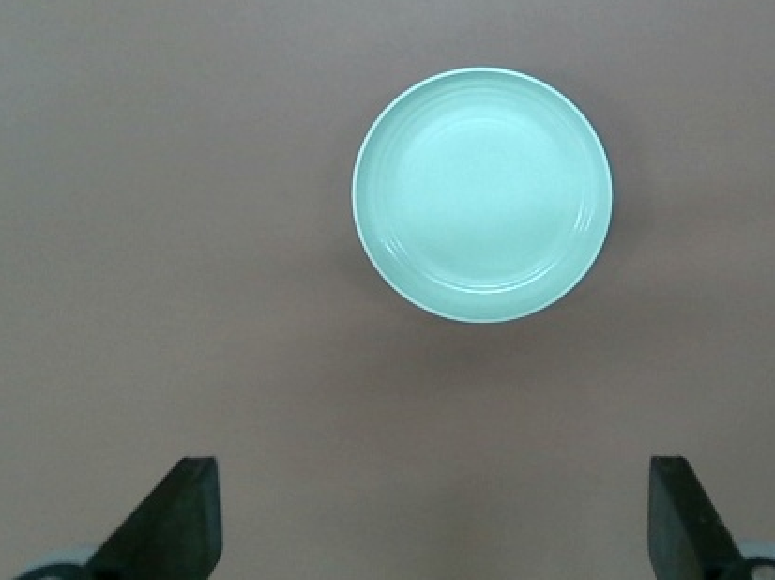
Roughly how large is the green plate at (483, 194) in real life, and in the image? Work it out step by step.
Physical size ≈ 19.6 cm
Edge pixels: (353, 195), (610, 195)
Size in the image = 610 - 353 = 257 px
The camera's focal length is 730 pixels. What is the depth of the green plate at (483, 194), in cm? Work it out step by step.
Distance from the camera = focal length * physical size / size in the image = 730 * 19.6 / 257 = 55.7 cm
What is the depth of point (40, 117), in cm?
57.1
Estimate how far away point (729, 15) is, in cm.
54.9
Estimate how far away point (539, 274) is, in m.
0.572
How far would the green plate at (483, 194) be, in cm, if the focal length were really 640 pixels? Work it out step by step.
Distance from the camera = focal length * physical size / size in the image = 640 * 19.6 / 257 = 48.8 cm
